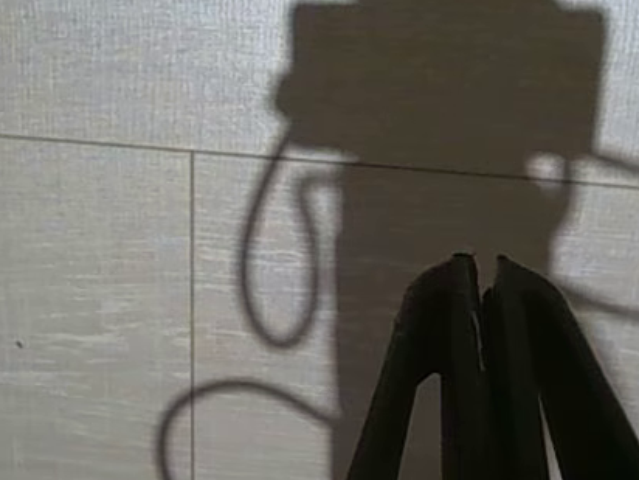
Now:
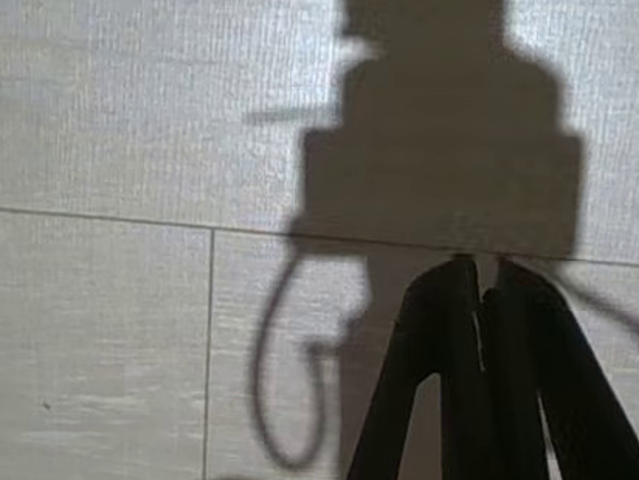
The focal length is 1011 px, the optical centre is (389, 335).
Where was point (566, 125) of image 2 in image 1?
[590, 31]
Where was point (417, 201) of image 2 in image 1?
[421, 119]
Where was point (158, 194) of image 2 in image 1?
[129, 114]
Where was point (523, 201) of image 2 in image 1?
[539, 118]
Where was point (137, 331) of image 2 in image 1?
[112, 265]
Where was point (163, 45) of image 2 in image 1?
out of view
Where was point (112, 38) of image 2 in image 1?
out of view
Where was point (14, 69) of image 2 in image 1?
out of view
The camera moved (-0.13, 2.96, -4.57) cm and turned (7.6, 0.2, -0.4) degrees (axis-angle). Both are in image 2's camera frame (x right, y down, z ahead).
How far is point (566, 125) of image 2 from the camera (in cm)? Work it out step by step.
Same point in image 1: (590, 31)
Lens distortion: small
Corrected for the turn = (590, 31) rotated by (-7.6, -0.2, 0.4) degrees = (582, 174)
Shift in y = 174 - 125 = 49 px
Pixels from centre = 174 - 335 = -161 px
Depth = (focal length * move down - pixels from centre * move ahead) / shift = (1011 * 2.96 - (-161) * (-4.57)) / 49 = (2992.56 - 735.77) / 49 = 2256.79 / 49 = 46.1 cm
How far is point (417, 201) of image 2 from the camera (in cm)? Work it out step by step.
Same point in image 1: (421, 119)
Lens distortion: small
Corrected for the turn = (421, 119) rotated by (-7.6, -0.2, 0.4) degrees = (418, 256)
Shift in y = 256 - 201 = 55 px
Pixels from centre = 256 - 335 = -79 px
Depth = (focal length * move down - pixels from centre * move ahead) / shift = (1011 * 2.96 - (-79) * (-4.57)) / 55 = (2992.56 - 361.03) / 55 = 2631.53 / 55 = 47.8 cm
